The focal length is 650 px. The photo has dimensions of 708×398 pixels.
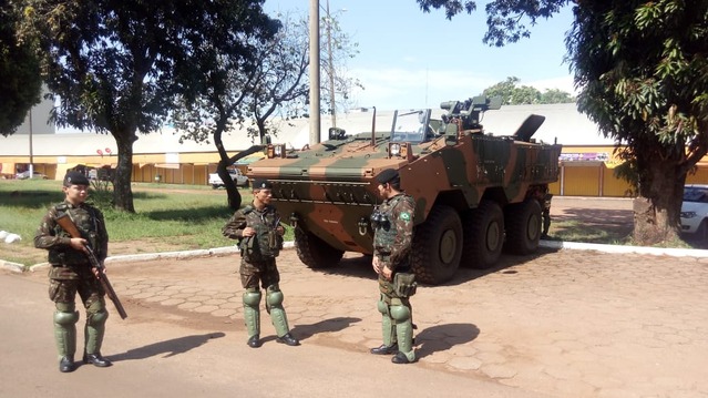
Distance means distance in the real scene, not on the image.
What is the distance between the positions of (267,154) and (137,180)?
43.4 meters

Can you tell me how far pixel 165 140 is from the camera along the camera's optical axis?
4909cm

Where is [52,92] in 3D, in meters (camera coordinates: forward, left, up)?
(16.09, 7.49, 2.64)

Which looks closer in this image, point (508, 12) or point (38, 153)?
point (508, 12)

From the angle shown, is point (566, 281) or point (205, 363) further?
point (566, 281)

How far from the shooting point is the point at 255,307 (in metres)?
5.65

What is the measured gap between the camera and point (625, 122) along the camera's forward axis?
1083cm

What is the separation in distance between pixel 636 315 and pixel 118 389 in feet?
16.3

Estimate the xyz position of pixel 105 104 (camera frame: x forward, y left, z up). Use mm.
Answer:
(15180, 5819, 2208)

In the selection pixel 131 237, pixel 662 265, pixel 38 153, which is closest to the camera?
pixel 662 265

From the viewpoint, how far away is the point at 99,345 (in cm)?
514

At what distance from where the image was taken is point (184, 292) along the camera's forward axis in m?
7.98

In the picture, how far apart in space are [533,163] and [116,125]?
10.4 meters

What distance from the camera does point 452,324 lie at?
250 inches

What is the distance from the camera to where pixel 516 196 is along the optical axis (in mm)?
10086

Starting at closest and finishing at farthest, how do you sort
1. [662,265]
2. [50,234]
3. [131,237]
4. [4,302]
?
[50,234]
[4,302]
[662,265]
[131,237]

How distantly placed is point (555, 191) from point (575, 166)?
1572 mm

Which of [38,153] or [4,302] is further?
[38,153]

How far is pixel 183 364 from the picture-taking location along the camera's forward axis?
518 centimetres

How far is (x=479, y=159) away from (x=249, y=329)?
4.42m

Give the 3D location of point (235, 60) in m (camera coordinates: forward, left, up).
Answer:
(17.47, 3.20, 3.74)

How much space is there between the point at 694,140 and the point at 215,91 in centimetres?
1157

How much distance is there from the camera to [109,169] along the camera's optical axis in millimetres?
20953
